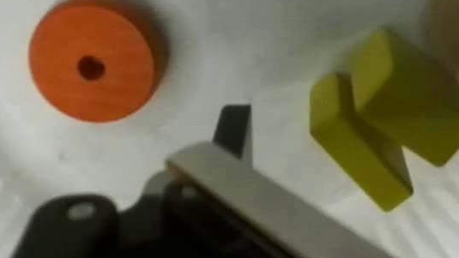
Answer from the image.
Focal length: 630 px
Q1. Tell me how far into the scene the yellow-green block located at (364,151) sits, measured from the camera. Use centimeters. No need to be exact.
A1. 17 centimeters

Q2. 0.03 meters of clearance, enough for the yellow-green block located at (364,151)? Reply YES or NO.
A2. YES

